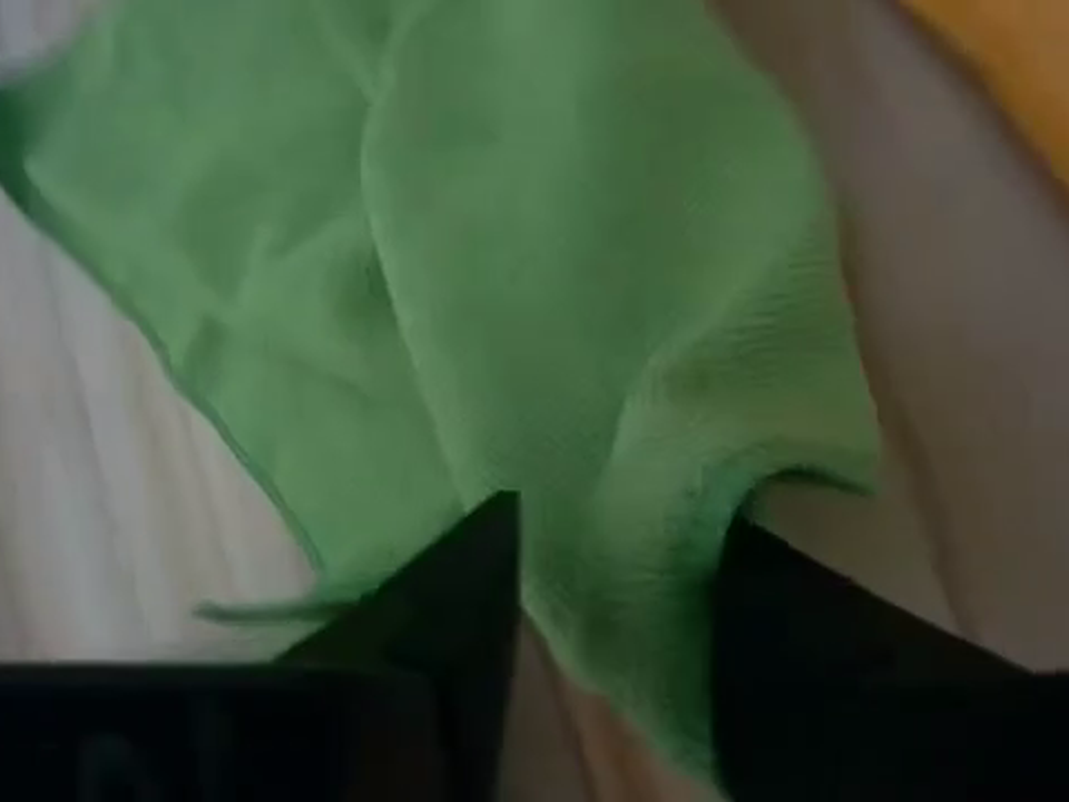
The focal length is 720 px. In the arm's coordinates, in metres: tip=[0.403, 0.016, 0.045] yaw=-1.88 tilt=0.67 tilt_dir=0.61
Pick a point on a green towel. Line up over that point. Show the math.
Green towel: at (497, 292)
Spot straight below the gripper: (611, 533)
Offset right in the picture ≈ -0.029 m
Offset up in the picture ≈ 0.042 m
Picture right, in the arm's axes = (cos(yaw), sin(yaw)) = (cos(-1.88), sin(-1.88)) = (-0.304, -0.953)
Picture up, in the arm's axes = (-sin(yaw), cos(yaw)) = (0.953, -0.304)
Move = offset right · picture right + offset up · picture up = -0.029 · (-0.304, -0.953) + 0.042 · (0.953, -0.304) = (0.049, 0.015) m
New position = tip + move = (0.403, 0.016) + (0.049, 0.015) = (0.452, 0.031) m
Distance to move = √(0.049² + 0.015²) = 0.051 m
Lined up before moving (within 0.02 m)? 0.051 ≥ 0.02, so no
